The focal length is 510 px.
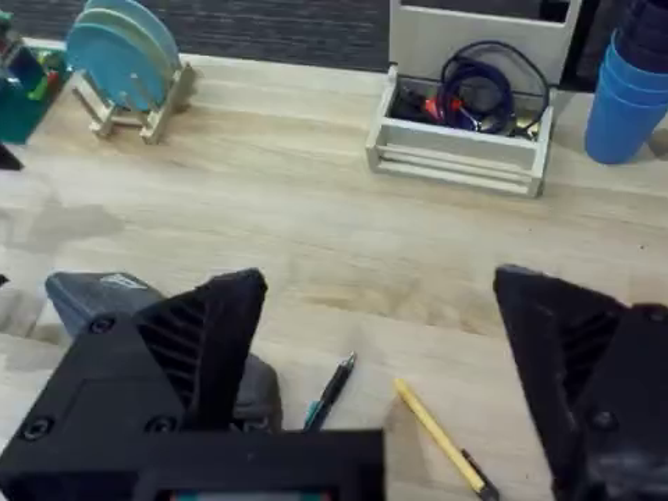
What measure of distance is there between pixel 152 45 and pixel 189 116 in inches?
3.65

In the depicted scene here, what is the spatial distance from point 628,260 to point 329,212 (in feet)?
1.001

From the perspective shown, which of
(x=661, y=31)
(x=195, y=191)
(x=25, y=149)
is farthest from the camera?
(x=25, y=149)

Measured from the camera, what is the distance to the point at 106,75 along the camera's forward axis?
2.032ft

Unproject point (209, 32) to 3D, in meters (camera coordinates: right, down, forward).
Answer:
(-0.493, -0.870, 2.065)

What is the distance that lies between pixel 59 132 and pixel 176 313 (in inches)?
24.40

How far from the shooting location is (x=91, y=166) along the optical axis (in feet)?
2.090

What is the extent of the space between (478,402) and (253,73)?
486 millimetres

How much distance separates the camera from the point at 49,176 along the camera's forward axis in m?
0.640

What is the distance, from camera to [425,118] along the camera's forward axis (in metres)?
0.551

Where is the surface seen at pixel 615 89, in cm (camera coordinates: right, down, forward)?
(25.2, -14.4, 43.4)

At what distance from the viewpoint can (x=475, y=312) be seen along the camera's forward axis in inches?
18.73

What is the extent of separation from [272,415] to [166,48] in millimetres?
431

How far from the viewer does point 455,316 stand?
478 mm

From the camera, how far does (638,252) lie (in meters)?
0.474

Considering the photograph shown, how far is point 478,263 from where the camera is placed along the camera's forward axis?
0.498m

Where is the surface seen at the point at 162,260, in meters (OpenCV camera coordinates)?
(-0.181, 0.011, 0.559)

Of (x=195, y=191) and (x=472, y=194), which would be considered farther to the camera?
(x=195, y=191)

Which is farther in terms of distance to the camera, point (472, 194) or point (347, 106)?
point (347, 106)

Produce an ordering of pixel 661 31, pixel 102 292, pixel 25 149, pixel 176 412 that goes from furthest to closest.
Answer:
pixel 25 149
pixel 102 292
pixel 661 31
pixel 176 412

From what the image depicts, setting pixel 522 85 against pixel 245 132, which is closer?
pixel 522 85

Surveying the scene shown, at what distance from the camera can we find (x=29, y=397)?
514 millimetres

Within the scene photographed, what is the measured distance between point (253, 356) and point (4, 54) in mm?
534
